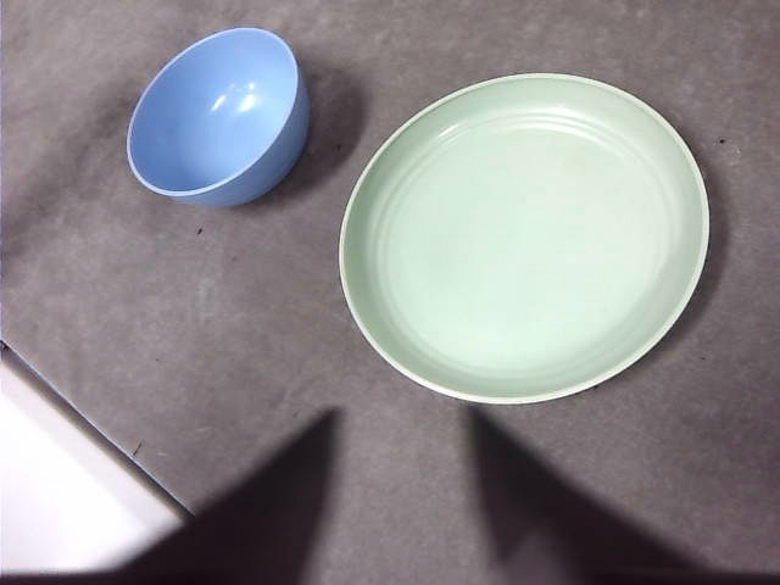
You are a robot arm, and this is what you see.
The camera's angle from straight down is 29 deg.
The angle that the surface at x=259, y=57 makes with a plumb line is 24 deg.
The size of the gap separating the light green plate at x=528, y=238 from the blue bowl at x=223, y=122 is 5 cm.
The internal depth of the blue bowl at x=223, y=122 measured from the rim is 5 cm.
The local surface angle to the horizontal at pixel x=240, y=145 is 8 deg.
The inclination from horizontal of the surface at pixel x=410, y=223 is 1 deg.
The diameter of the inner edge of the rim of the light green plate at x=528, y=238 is 19 cm.
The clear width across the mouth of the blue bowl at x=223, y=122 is 13 cm.
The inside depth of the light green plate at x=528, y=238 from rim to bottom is 2 cm.
